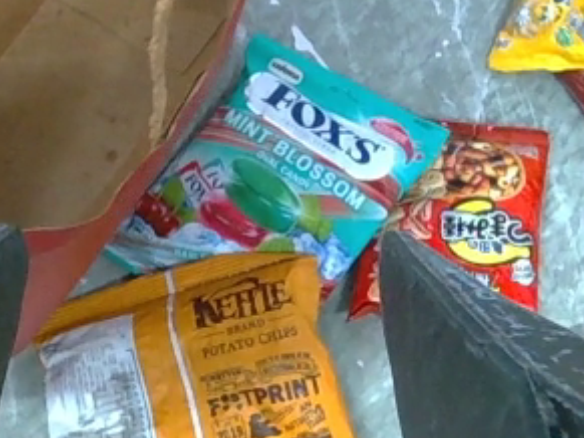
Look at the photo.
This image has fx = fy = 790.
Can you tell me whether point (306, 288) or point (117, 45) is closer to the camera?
Point (306, 288).
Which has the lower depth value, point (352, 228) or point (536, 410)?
Point (536, 410).
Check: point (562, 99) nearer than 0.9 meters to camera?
Yes.
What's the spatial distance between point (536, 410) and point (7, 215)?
0.443 meters.
